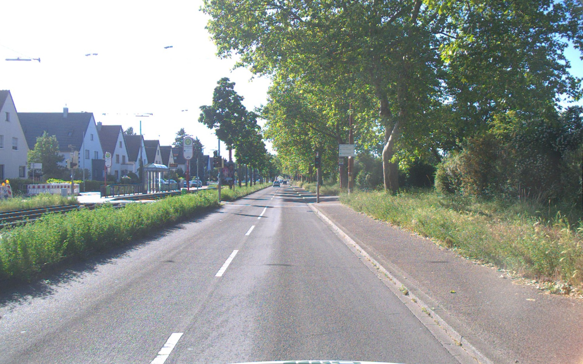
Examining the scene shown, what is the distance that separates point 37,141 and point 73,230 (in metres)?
73.0

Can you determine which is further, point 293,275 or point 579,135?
point 579,135

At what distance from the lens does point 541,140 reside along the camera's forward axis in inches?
807

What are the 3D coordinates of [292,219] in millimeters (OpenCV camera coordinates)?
(-148, 1489, 18966)

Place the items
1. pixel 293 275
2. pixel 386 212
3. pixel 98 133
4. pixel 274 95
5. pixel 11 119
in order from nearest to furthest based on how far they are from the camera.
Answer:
pixel 293 275, pixel 386 212, pixel 274 95, pixel 11 119, pixel 98 133

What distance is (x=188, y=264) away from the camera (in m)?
8.97

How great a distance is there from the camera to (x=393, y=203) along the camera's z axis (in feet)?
57.3

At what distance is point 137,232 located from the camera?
12.7 meters

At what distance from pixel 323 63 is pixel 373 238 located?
23.3 ft

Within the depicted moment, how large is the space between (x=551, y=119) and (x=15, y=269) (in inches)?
747

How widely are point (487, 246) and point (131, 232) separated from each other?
8.29 metres

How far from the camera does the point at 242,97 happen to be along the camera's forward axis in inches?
1907

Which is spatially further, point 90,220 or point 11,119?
point 11,119

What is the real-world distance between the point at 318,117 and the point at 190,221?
101 feet

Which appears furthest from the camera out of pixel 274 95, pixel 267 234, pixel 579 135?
pixel 274 95

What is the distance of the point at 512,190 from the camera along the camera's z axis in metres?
22.1

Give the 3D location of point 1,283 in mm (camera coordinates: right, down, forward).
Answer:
(-4046, 1375, 6740)

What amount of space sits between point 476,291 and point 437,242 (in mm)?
4660

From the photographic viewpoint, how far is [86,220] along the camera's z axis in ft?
33.8

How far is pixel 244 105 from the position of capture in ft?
156

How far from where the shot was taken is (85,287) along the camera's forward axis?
7.17 metres

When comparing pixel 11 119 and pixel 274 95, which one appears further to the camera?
pixel 11 119

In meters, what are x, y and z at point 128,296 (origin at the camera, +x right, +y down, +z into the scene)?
(-2.23, 1.49, 6.53)
